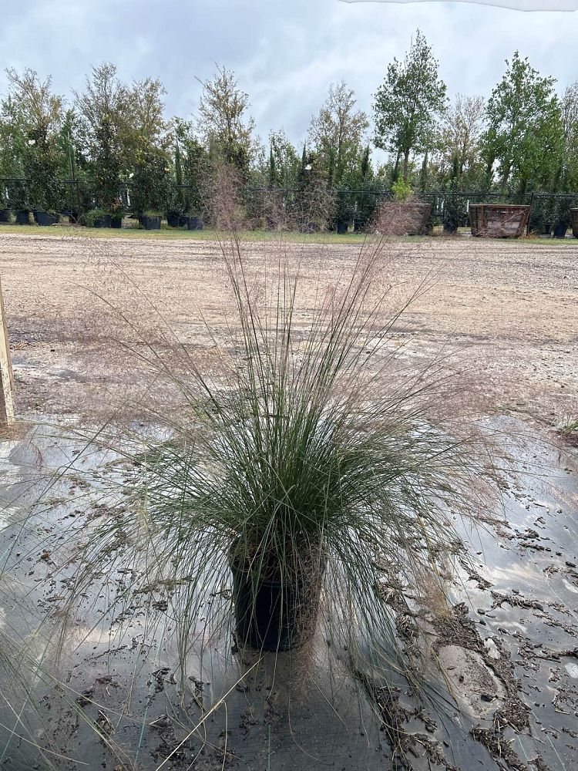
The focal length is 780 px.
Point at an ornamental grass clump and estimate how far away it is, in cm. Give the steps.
Pixel: (295, 467)
Opposite edges: (181, 661), (381, 239)
Span in the image = √((381 − 181)² + (661 − 239)²) = 467 px
Real span ≈ 146.2 cm
Distance = focal length × real span / span in the image = 780 × 146.2 / 467 = 244.2 cm
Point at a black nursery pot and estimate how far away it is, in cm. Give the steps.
Pixel: (273, 610)
Opposite edges: (234, 602), (315, 618)
Span in the image = √((315 − 234)² + (618 − 602)²) = 83 px
Real span ≈ 25.8 cm
Distance = focal length × real span / span in the image = 780 × 25.8 / 83 = 242.5 cm
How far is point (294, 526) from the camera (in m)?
2.359
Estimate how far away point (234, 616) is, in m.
2.509
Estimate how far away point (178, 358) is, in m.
2.654
